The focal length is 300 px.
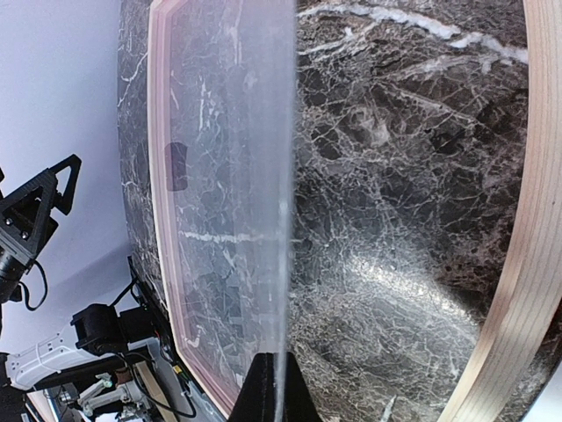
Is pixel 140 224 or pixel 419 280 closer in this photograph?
pixel 419 280

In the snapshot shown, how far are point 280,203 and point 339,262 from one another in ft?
0.159

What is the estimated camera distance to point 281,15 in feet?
0.453

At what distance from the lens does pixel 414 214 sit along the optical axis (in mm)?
105

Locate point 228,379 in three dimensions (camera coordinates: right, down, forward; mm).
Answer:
(-47, 178, 284)

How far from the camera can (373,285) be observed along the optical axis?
0.125 m

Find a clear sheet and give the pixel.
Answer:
(237,132)

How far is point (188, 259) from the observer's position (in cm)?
30.7

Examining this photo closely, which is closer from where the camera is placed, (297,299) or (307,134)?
(307,134)

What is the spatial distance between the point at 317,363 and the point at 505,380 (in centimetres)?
11.1

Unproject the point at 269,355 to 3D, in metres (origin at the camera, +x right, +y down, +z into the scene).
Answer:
(-0.001, 0.044, 0.086)

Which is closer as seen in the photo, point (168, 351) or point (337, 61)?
point (337, 61)

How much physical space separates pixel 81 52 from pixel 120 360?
764 mm

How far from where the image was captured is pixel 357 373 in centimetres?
14.0

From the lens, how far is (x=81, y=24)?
0.467 meters

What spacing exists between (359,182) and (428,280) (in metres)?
0.049

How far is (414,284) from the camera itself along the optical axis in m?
0.108

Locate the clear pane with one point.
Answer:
[228, 176]

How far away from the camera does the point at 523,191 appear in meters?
0.070
